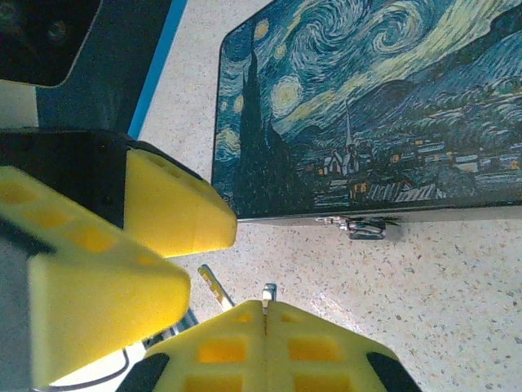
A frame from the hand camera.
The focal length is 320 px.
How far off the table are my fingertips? The tips are 17.9 cm up.
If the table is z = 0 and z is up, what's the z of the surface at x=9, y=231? Its height is 23.9 cm.
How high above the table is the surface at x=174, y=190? Its height is 17.7 cm.
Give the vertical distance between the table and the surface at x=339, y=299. Its height is 0.0 cm.
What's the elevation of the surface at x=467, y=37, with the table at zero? Its height is 8.6 cm.
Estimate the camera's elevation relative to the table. It's 24.8 cm up.
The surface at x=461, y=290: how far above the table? Its height is 0.0 cm.
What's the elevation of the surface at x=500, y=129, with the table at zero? It's 8.6 cm up.
